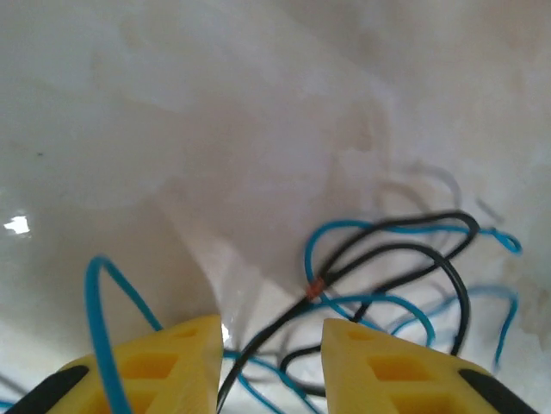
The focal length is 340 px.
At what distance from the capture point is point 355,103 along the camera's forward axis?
0.086 m

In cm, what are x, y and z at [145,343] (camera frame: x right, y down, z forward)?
(-2.7, 3.0, 7.4)

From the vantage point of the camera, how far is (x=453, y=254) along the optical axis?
120 millimetres

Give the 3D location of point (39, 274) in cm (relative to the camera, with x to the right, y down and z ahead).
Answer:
(-5.2, 1.5, 7.5)

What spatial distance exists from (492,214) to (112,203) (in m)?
0.123

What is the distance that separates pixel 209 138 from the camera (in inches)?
3.03

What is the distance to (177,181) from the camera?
7.8cm

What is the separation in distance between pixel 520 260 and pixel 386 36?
0.110 m

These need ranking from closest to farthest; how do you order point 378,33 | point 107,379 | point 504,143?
point 107,379 < point 378,33 < point 504,143

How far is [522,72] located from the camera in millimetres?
100

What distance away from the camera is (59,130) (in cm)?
6.7

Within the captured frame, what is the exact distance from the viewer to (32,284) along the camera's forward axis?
7.6 centimetres

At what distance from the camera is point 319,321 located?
0.110 meters

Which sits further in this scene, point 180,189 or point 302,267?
point 302,267

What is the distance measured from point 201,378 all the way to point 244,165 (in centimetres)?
4.9

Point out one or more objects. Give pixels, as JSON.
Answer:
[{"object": "black cable", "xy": [405, 246]}, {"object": "blue cable", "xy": [89, 297]}]

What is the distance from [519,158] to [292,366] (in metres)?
0.105

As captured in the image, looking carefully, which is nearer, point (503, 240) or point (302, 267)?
point (302, 267)
